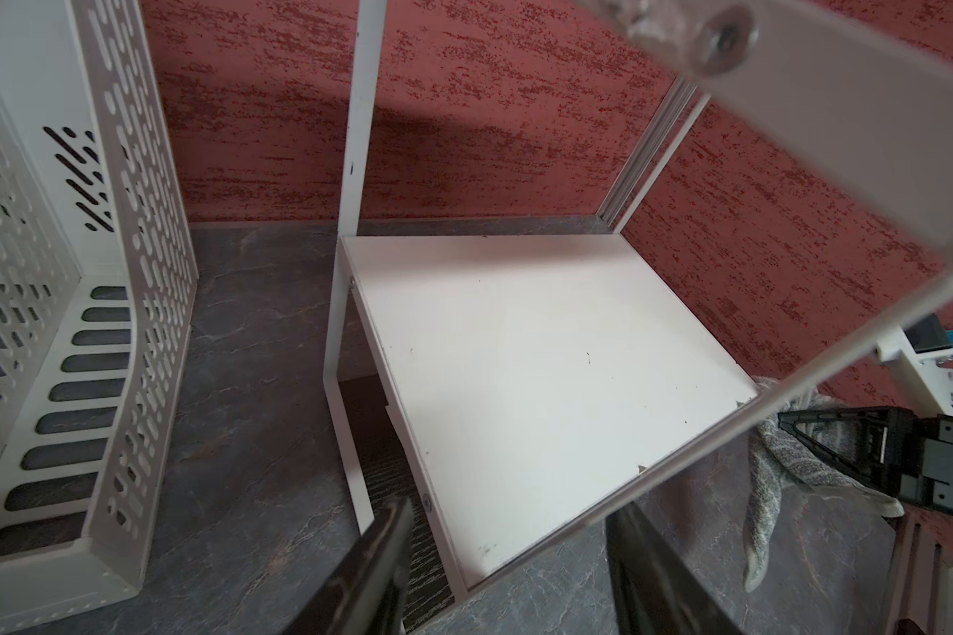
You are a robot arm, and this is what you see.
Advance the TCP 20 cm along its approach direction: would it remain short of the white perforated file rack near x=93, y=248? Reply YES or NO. YES.
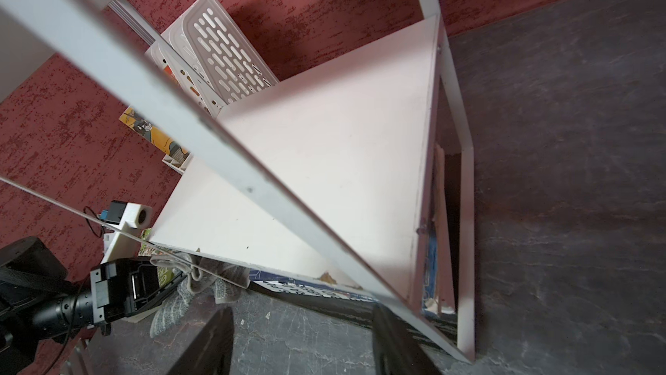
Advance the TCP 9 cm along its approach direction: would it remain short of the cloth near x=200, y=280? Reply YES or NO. YES.
